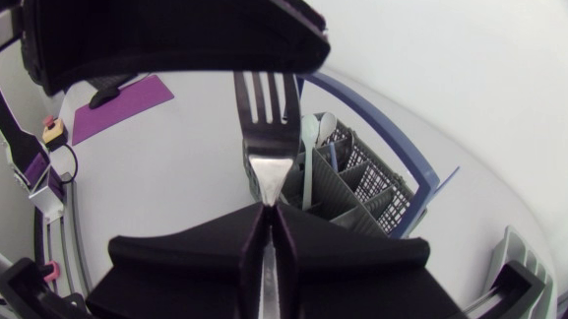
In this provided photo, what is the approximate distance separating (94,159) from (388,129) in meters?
0.576

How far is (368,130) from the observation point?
0.531 metres

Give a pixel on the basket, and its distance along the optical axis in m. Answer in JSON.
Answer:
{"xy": [361, 187], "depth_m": 0.320}

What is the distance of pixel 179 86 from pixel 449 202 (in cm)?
81.1

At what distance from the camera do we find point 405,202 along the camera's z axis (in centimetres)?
26.2

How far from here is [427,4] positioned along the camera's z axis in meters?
0.415

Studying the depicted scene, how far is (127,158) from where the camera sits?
40.4 centimetres

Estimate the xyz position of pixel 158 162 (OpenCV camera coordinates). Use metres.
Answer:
(-0.253, 0.010, 0.404)

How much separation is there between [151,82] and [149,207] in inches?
21.04

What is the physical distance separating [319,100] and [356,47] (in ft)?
0.898

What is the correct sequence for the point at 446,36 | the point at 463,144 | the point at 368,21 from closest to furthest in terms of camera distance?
the point at 446,36, the point at 463,144, the point at 368,21

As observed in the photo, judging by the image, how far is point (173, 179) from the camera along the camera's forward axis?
38.1cm

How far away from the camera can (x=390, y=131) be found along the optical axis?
0.167m

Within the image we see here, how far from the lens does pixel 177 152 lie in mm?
431

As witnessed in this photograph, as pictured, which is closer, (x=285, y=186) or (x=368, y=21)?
(x=285, y=186)

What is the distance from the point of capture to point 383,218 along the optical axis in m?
0.289

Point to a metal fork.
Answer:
(260,109)

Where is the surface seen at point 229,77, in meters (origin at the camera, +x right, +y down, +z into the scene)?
(-0.179, -0.273, 0.694)

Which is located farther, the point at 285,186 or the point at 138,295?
the point at 285,186
